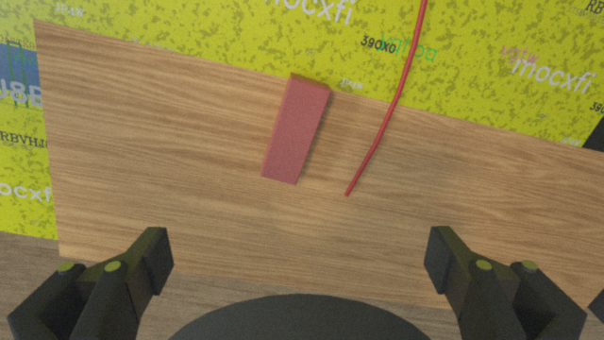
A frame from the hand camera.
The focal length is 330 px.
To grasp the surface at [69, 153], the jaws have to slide left.
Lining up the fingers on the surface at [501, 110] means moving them 0.184 meters right and 0.004 meters up.
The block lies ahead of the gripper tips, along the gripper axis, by 0.151 meters.
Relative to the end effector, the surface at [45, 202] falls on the left.
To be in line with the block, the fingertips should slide 0.003 meters left.
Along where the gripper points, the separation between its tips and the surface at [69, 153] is 0.168 meters.
